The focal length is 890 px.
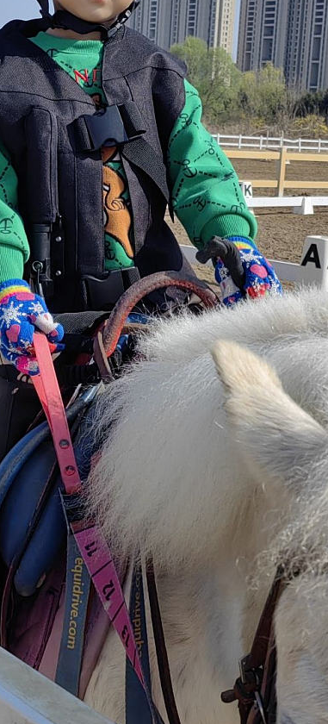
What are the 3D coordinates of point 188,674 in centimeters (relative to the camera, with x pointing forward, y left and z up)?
(135, -4, -45)

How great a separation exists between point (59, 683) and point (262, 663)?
476mm

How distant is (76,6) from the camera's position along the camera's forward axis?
2038mm

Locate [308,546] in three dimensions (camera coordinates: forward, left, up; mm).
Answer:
(1080, -172, -217)

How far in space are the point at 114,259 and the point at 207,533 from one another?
88 cm

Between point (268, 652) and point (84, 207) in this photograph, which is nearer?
point (268, 652)

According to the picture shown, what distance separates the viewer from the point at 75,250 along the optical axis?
6.38ft

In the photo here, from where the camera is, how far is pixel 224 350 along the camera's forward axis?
110 cm

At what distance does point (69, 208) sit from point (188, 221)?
0.33 metres

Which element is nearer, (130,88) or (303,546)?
(303,546)

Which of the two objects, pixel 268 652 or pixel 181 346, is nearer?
pixel 268 652

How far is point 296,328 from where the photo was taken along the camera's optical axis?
4.46 ft

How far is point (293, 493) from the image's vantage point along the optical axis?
109 cm

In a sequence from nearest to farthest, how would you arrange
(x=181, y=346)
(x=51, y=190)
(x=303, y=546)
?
(x=303, y=546) < (x=181, y=346) < (x=51, y=190)

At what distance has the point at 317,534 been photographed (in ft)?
3.45

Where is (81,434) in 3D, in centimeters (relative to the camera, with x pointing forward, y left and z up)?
(165, 15, -13)

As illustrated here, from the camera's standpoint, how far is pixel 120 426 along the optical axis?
4.69 ft

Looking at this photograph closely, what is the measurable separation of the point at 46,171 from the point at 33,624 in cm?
90

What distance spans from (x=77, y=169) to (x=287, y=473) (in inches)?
41.4

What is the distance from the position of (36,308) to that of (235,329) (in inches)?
17.8

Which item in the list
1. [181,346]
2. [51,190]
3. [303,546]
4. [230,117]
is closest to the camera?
[303,546]

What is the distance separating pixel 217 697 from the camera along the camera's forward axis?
1.29 m

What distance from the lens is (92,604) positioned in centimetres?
155
